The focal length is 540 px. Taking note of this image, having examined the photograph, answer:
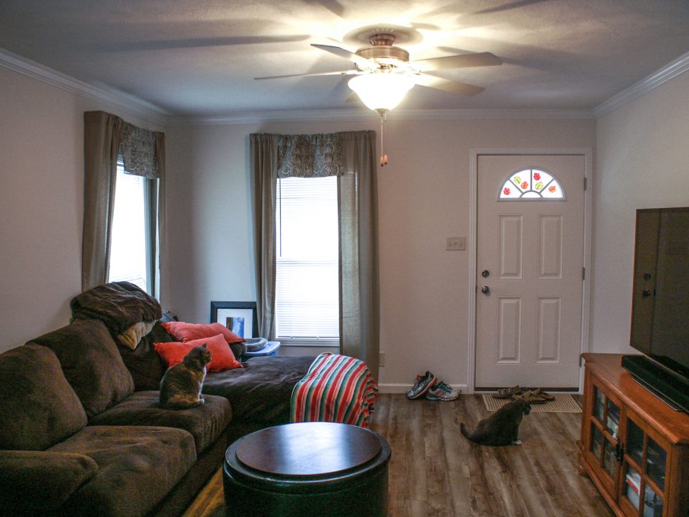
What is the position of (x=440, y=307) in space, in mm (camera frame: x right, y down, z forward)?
(835, 422, 4686)

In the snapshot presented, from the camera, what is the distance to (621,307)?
12.9 feet

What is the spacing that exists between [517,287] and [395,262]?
1071 mm

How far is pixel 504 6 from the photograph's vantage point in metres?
2.25

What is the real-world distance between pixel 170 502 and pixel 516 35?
2.79 m

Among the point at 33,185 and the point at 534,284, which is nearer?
the point at 33,185

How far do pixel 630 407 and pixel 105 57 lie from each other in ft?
10.7

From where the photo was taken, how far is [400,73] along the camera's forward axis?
287 cm

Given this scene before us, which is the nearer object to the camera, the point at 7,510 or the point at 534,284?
the point at 7,510

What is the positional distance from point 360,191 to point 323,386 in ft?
6.08

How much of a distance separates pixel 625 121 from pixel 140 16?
3.29 meters

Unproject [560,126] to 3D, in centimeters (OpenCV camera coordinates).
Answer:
(182, -111, 453)

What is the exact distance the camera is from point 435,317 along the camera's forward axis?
469 cm

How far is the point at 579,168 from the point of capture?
4.53m

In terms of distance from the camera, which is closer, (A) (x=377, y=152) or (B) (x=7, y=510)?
(B) (x=7, y=510)

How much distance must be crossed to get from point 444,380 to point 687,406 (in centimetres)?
258

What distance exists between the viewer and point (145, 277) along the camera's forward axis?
4.56 m

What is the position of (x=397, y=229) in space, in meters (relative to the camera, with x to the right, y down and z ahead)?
(0.46, -0.25, 4.66)

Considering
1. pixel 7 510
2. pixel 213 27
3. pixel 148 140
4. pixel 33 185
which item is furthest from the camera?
pixel 148 140

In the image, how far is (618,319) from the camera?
398cm

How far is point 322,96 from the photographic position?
157 inches

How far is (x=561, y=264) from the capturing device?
4.58 m

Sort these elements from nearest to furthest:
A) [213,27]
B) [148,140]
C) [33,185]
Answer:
[213,27], [33,185], [148,140]
